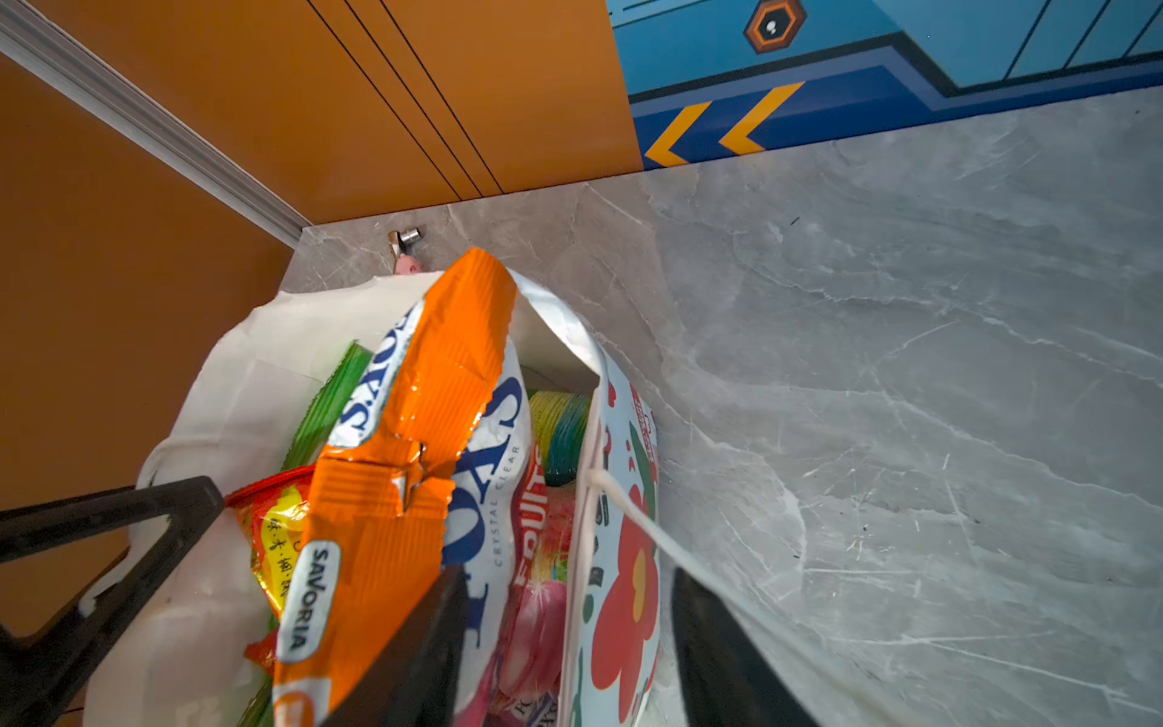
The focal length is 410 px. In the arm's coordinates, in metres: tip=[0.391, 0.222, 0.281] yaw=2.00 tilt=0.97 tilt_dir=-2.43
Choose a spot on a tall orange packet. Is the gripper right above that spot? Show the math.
Tall orange packet: pixel (409, 441)
Spot straight below the gripper: (687, 567)
Gap right in the image: about -0.036 m
Gap up in the image: about 0.031 m
Image right, in the arm's axes = (cos(yaw), sin(yaw)) = (cos(2.00), sin(2.00)) = (-0.416, 0.909)
Image up, in the arm's axes = (-sin(yaw), cos(yaw)) = (-0.909, -0.416)
Move = gap right * image right + gap up * image up = -0.036 * (-0.416, 0.909) + 0.031 * (-0.909, -0.416) = (-0.013, -0.046) m
Goal = tip + move = (0.391, 0.222) + (-0.013, -0.046) = (0.378, 0.176) m
Length of the move = sqrt((-0.013)^2 + (-0.046)^2) = 0.048 m
Lined up (within 0.02 m)? 0.048 >= 0.02, so no
